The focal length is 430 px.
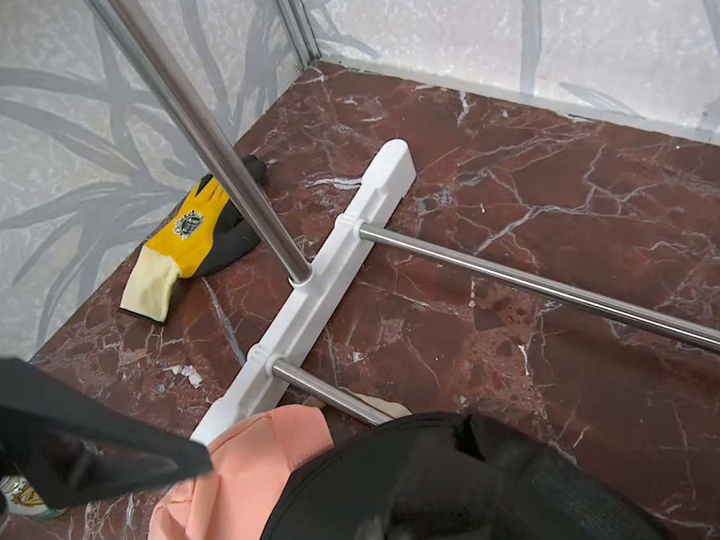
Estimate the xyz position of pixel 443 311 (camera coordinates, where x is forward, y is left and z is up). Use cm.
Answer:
(41.6, -8.1, -3.8)

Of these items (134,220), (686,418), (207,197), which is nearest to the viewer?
(686,418)

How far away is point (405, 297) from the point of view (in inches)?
17.26

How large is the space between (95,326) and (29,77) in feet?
0.901

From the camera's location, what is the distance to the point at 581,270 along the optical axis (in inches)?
15.61

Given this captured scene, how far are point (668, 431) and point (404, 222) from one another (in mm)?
305

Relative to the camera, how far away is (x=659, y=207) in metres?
0.406

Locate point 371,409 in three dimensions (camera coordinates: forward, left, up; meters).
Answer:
(0.364, -0.010, -0.112)

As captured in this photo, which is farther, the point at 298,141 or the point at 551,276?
the point at 298,141

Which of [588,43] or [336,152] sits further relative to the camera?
[336,152]

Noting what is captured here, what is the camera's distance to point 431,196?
1.641ft

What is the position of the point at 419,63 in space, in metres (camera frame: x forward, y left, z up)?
(0.651, -0.089, 0.283)

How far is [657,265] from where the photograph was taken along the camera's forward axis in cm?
37.7

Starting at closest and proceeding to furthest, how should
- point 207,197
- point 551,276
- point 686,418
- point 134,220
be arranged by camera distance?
point 686,418
point 551,276
point 207,197
point 134,220

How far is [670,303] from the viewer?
1.169 ft

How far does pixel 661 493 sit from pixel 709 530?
31mm

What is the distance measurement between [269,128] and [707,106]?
0.547 metres

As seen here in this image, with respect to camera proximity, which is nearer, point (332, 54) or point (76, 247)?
point (76, 247)

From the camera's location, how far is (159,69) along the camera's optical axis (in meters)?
0.259

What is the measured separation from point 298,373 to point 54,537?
280mm

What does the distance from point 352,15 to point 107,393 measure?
58.0 centimetres

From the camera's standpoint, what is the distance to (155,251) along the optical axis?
1.750 feet

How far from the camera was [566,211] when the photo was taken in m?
0.435
